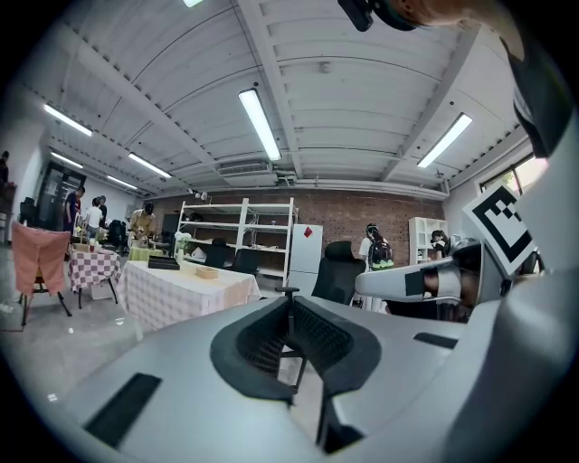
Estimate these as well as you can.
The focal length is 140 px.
**Between the spot at (403,194) and the tan container @ (207,272), what's closest to the camera?**
tan container @ (207,272)

**I'm wondering how far the tan container @ (207,272) is from the spot at (351,230). In m, please. Number only.**
2.77

**Depth reading at the spot at (265,183) (m)? Number only.**
3.11

**At what distance from the camera does the spot at (348,137) appear (m)? Number only.**
1.87

**I'd like the distance from the camera to the spot at (351,230). In m, please. Number only.**
2.80

